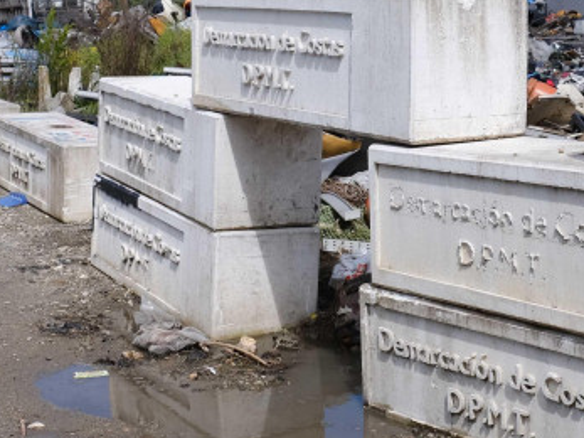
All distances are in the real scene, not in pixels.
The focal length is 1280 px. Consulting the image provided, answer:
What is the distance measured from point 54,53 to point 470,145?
34.1 feet

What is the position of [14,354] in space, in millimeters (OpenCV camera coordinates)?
(-1468, 714, 6867)

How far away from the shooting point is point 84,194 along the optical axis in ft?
32.9

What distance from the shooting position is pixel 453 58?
556cm

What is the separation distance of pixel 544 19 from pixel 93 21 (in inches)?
485

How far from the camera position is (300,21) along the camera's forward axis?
20.4 feet

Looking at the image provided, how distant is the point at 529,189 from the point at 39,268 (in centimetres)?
452

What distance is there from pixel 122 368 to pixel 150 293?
107 cm

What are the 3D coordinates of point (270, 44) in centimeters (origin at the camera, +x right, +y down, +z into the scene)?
(-11, -89, 646)

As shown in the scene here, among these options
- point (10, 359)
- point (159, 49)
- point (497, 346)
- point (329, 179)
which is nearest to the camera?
point (497, 346)

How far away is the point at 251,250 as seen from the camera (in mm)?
6990

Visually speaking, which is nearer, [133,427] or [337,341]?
[133,427]

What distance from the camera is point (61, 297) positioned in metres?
7.98

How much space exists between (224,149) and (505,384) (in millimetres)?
2308

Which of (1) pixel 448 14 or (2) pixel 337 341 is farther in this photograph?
(2) pixel 337 341

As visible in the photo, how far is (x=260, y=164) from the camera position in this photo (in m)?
6.96

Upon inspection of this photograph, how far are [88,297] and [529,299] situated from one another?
3.69 meters

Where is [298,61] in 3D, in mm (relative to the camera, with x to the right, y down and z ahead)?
(33, -774, 6242)

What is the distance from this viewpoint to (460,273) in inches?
211

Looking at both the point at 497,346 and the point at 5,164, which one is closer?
the point at 497,346

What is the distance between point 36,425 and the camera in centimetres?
585

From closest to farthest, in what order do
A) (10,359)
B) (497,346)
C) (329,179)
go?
(497,346) < (10,359) < (329,179)

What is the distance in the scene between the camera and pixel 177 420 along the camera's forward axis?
6009 millimetres
